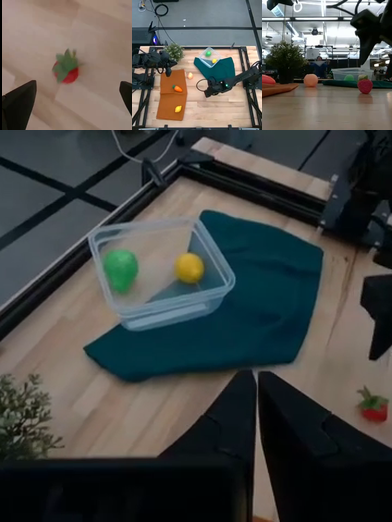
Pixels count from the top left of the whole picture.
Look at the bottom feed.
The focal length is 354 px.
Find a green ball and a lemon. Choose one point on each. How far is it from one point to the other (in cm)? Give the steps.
Green ball: pixel (121, 268), depth ≈ 50.3 cm
Lemon: pixel (190, 267), depth ≈ 52.6 cm
Gap in the image plane ≈ 9.6 cm
Depth gap = 52.6 - 50.3 = 2.3 cm
Total distance = √(gap in the image plane² + depth gap²) = √(9.6² + 2.3²) = 9.9 cm
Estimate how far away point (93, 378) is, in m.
0.443
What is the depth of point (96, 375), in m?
0.446
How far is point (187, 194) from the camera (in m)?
0.716
